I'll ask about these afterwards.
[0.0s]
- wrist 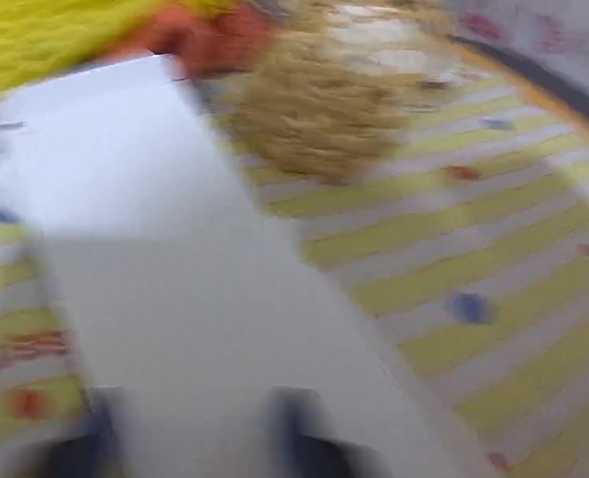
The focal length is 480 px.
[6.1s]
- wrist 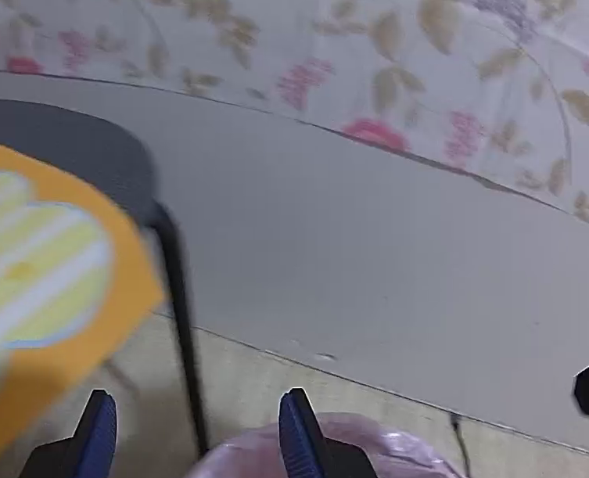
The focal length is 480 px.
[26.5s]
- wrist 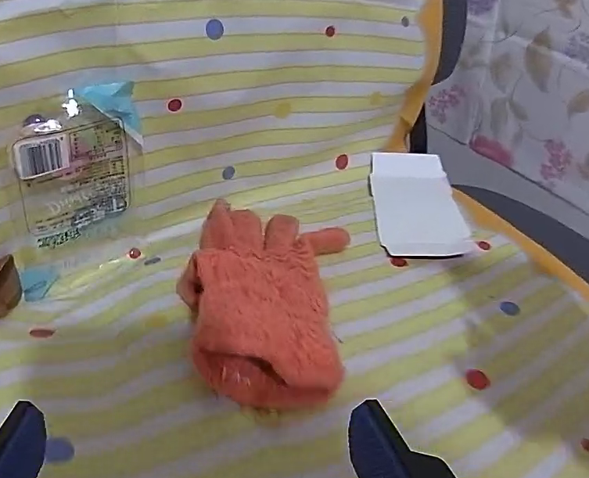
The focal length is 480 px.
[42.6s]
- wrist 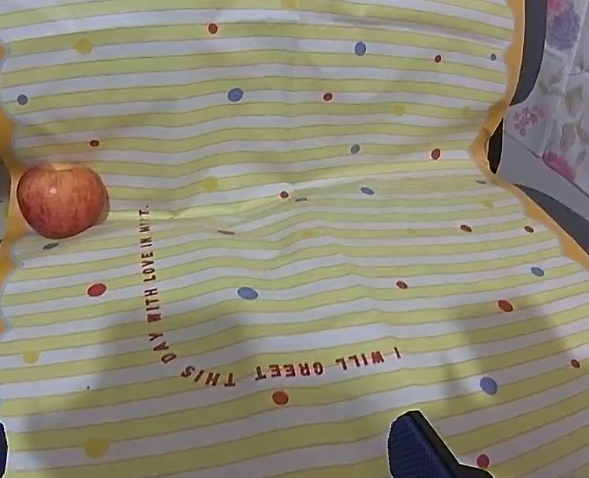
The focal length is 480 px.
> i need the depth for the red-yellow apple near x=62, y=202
38.0 cm
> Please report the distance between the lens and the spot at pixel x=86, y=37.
35.5 cm
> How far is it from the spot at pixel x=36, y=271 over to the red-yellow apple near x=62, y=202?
6.5 cm
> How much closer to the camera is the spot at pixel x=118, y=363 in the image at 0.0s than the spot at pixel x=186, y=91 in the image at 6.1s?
45.1 cm
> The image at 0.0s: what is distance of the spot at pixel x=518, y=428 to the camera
13.8 cm
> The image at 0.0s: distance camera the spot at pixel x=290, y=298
14.6 cm
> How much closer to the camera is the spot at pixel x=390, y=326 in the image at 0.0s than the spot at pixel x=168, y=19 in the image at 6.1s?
36.3 cm
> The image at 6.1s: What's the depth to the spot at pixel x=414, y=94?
50.7 cm
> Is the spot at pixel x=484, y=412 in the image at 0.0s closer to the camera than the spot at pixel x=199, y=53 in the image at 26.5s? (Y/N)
Y
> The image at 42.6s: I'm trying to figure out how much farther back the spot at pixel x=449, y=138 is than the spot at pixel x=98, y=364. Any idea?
28.9 cm
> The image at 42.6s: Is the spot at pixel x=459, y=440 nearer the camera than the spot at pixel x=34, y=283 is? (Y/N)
Y
